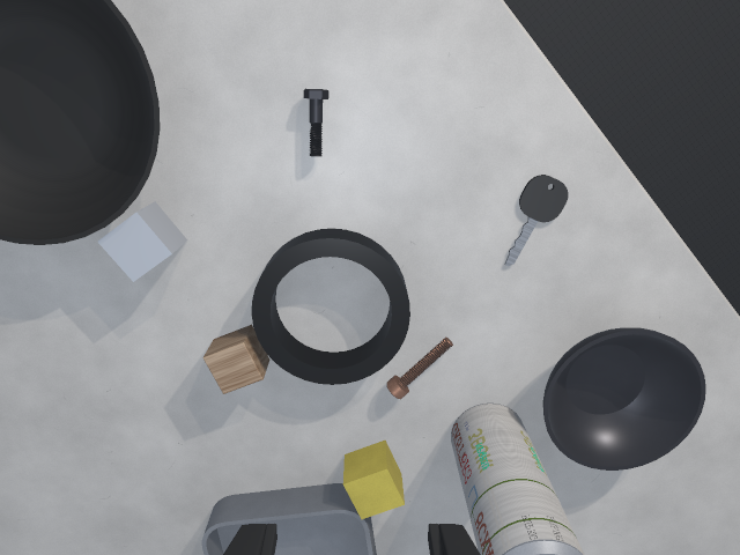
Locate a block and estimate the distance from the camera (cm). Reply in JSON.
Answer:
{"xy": [372, 480], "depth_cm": 38.2}

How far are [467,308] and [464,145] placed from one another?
107mm

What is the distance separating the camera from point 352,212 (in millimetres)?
353

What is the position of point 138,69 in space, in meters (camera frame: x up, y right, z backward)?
(0.112, -0.125, -0.302)

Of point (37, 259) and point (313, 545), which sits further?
point (313, 545)

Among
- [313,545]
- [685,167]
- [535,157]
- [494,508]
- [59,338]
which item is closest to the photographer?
[494,508]

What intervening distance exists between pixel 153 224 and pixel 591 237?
0.27 m

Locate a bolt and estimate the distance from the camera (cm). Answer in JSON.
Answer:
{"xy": [316, 118], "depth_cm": 32.5}

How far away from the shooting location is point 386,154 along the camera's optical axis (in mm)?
342

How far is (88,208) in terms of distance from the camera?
32.9 centimetres

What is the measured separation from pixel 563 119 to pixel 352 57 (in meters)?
0.13

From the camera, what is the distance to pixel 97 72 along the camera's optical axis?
32.0 centimetres

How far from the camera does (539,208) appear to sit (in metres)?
0.35

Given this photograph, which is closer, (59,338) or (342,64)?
(342,64)

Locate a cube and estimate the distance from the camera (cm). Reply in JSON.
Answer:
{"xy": [236, 360], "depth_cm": 35.5}

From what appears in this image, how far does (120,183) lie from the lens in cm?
32.5

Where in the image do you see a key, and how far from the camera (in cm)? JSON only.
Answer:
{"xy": [538, 208], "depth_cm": 35.1}

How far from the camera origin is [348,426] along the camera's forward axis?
0.41 meters

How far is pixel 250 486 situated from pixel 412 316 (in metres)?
0.18

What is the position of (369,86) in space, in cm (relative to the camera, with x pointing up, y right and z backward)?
(11.2, 0.0, -32.9)

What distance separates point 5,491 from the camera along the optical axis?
1.379ft

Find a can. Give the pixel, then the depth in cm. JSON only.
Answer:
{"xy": [508, 487], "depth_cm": 31.5}
